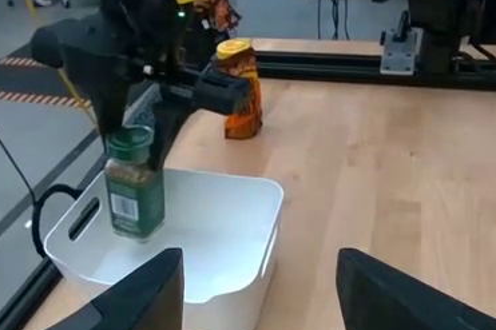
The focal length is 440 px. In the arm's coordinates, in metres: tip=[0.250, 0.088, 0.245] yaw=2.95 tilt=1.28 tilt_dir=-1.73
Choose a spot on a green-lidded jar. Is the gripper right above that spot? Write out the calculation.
Green-lidded jar: pixel (135, 183)
Spot straight below the gripper: below the picture
Error right in the picture ≈ -0.105 m
Error up in the picture ≈ 0.246 m
Picture right, in the arm's axes = (cos(yaw), sin(yaw)) = (cos(2.95), sin(2.95)) = (-0.982, 0.190)
Picture up, in the arm's axes = (-sin(yaw), cos(yaw)) = (-0.190, -0.982)
Move = error right × picture right + error up × picture up = -0.105 × (-0.982, 0.190) + 0.246 × (-0.190, -0.982) = (0.056, -0.262) m
New position = tip + move = (0.250, 0.088) + (0.056, -0.262) = (0.306, -0.174) m
Length of the move = √(0.056² + (-0.262)²) = 0.268 m
Lined up (within 0.02 m)? 0.268 ≥ 0.02, so no
